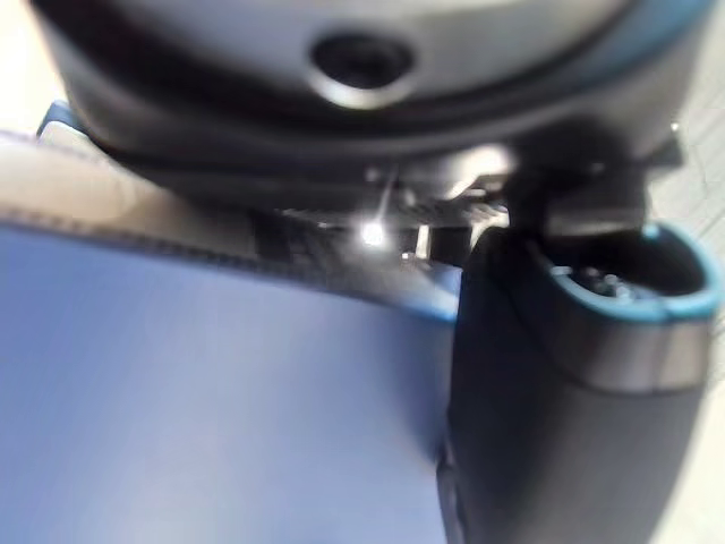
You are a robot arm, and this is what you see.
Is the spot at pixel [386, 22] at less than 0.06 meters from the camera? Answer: yes
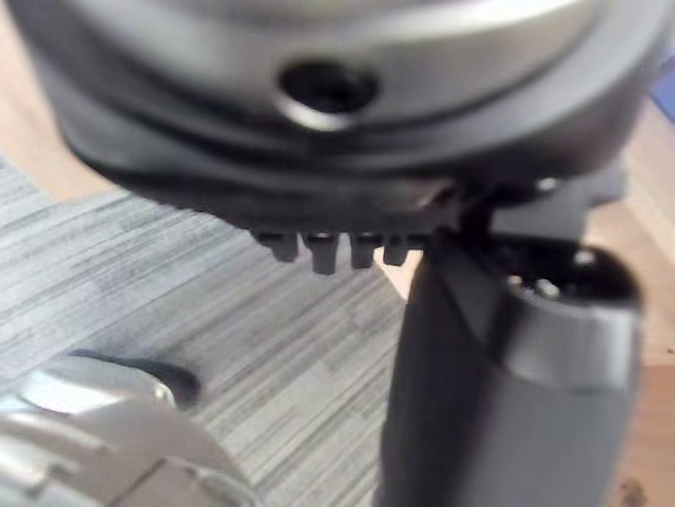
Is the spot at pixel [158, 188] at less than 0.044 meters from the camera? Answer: no
